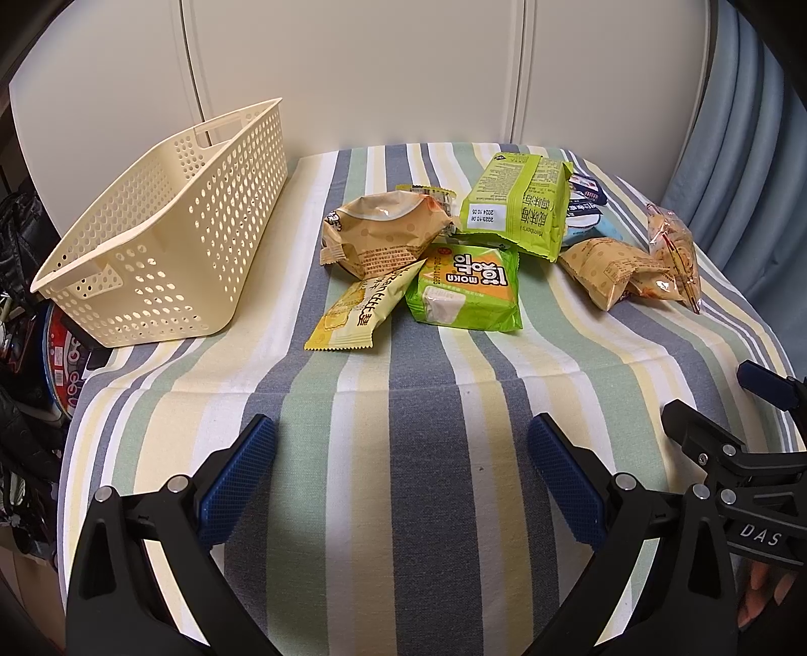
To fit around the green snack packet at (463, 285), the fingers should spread 0.065 m.
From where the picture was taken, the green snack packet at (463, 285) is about 0.181 m away.
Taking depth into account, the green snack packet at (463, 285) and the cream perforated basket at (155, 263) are 0.180 m apart.
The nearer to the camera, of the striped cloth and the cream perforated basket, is the striped cloth.
